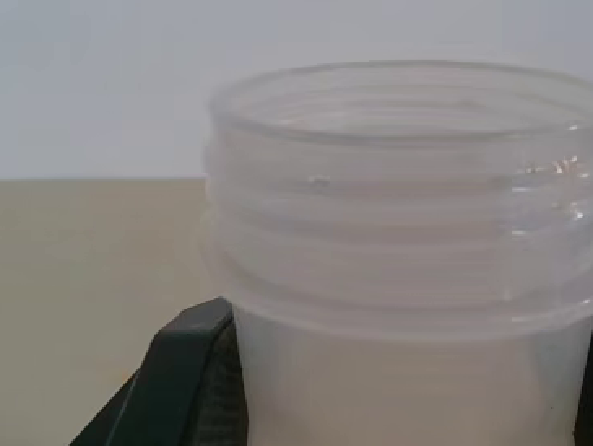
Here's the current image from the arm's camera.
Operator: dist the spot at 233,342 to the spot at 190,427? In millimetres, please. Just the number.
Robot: 16
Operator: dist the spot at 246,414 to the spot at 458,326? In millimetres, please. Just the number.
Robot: 30
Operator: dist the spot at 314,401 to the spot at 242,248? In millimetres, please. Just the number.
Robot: 20
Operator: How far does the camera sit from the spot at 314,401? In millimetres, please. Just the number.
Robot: 74
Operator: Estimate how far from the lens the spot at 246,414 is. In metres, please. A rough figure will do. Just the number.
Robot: 0.08
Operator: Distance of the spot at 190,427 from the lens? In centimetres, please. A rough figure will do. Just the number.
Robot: 6
